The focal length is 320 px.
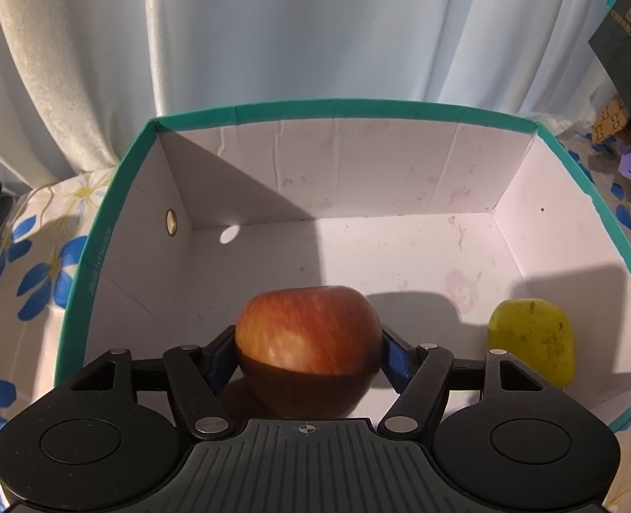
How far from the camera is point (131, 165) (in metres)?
0.148

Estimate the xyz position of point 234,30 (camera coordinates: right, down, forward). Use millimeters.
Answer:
(-70, -200, 226)

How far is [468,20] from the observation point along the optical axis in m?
0.267

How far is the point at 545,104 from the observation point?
0.380 m

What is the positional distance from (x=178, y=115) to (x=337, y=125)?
0.099 metres

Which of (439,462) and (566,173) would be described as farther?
(566,173)

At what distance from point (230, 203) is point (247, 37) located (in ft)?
0.520

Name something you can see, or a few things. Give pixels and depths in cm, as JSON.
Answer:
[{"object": "red apple", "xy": [309, 336], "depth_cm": 10.5}, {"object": "open box", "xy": [348, 114], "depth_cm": 18.6}, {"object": "yellow fruit", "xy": [532, 346], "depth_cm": 14.9}, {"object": "round brass eyelet", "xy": [171, 222], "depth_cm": 20.5}]

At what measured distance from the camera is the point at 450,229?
0.854 feet

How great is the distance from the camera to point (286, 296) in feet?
0.390

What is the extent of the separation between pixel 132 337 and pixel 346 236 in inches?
6.77

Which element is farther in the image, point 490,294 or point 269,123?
point 490,294

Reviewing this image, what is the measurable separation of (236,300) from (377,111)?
15.7 cm

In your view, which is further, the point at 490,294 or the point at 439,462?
the point at 490,294

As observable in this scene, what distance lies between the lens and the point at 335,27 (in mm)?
258

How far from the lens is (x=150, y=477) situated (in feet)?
0.139

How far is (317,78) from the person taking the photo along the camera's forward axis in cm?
30.4

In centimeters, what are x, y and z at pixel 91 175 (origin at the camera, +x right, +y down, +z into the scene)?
(-25.6, -9.3, 29.4)
